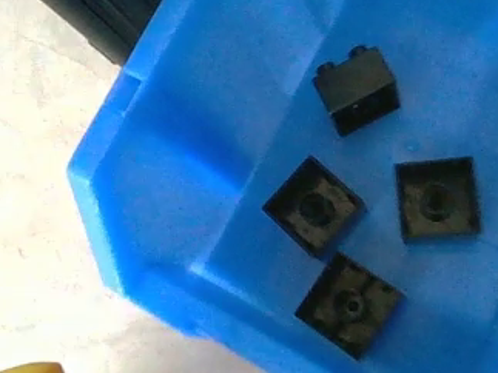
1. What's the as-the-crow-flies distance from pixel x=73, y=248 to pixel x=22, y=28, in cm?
I'd say 14.0 centimeters.
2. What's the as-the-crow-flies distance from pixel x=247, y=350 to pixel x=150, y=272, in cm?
I'd say 5.0 centimeters.
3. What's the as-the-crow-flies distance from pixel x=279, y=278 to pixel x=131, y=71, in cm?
I'd say 12.2 centimeters.
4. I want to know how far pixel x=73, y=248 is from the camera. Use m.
Depth: 0.315 meters.
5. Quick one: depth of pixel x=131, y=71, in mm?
About 198 millimeters from the camera.
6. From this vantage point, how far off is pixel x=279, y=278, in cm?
About 27.6 centimeters from the camera.
